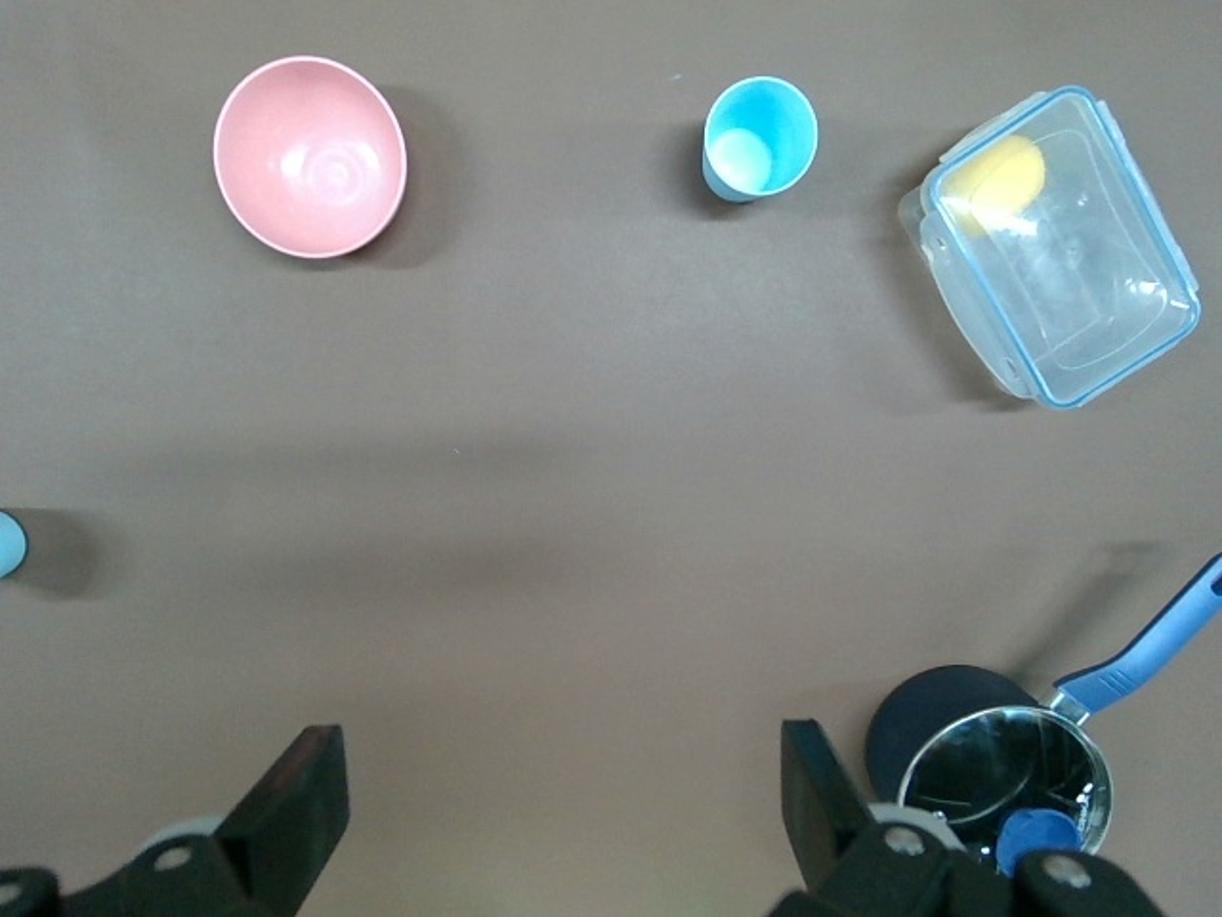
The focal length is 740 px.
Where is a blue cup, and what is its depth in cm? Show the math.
Pixel: (760, 125)
Opposite edges: (760, 77), (760, 197)
Size in the image = 197 - 77 = 120 px
Real size ≈ 9.0 cm
Distance from the camera = focal length * real size / size in the image = 740 * 9.0 / 120 = 55.5 cm
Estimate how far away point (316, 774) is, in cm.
13.4
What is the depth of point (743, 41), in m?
0.559
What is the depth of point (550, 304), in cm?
58.7
